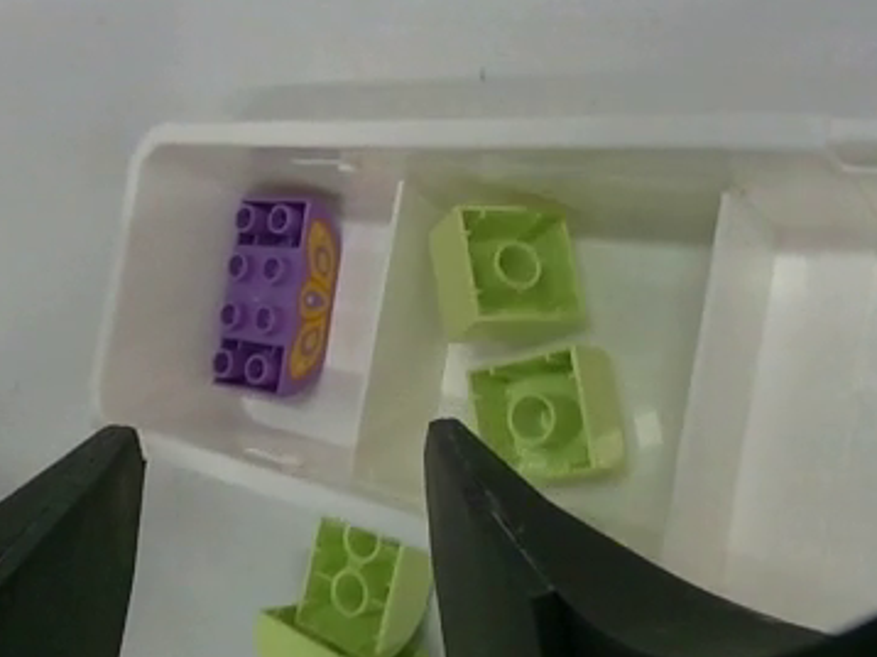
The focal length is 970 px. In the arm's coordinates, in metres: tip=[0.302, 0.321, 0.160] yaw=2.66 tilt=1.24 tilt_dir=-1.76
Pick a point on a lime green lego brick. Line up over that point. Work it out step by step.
Lime green lego brick: pixel (547, 410)
Spot straight below the gripper: (634, 488)
Gap right in the picture ~ -0.013 m
Gap up in the picture ~ 0.019 m
Picture right, in the arm's axes = (cos(yaw), sin(yaw)) = (cos(2.66), sin(2.66)) = (-0.886, 0.463)
Picture up, in the arm's axes = (-sin(yaw), cos(yaw)) = (-0.463, -0.886)
Move = gap right * picture right + gap up * picture up = -0.013 * (-0.886, 0.463) + 0.019 * (-0.463, -0.886) = (0.003, -0.023) m
New position = tip + move = (0.302, 0.321) + (0.003, -0.023) = (0.305, 0.298) m
Distance to move = sqrt(0.003**2 + (-0.023)**2) = 0.023 m
Lined up before moving (within 0.02 m)? 0.023 >= 0.02, so no
